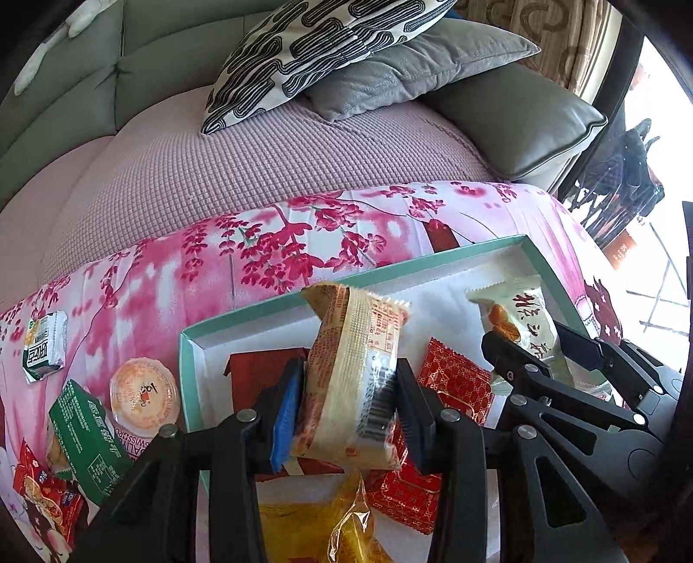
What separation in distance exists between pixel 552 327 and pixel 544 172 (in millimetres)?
366

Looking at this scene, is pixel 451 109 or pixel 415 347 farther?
pixel 451 109

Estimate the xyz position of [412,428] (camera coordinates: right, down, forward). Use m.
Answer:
(0.022, 0.042, 0.076)

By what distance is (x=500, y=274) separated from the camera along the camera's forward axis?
0.210m

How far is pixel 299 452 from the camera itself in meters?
0.086

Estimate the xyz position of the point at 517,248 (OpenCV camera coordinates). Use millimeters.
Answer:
(163, -47, 211)

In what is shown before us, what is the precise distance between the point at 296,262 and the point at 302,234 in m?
0.026

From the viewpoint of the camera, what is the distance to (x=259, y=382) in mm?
131

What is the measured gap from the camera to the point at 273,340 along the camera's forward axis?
0.544ft

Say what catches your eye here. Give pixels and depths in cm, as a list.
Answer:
- tan snack pack (355,381): 9.6 cm
- floral cloth (260,256): 19.6 cm

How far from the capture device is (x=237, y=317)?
0.150 meters

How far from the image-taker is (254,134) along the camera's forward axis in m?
0.269

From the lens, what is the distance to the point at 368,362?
101 mm

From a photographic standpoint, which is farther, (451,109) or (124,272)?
(451,109)

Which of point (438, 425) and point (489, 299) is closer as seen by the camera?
point (438, 425)

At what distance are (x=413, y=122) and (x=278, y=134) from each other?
0.199m

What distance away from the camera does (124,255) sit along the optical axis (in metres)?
0.193

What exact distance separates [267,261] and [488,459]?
0.605 ft
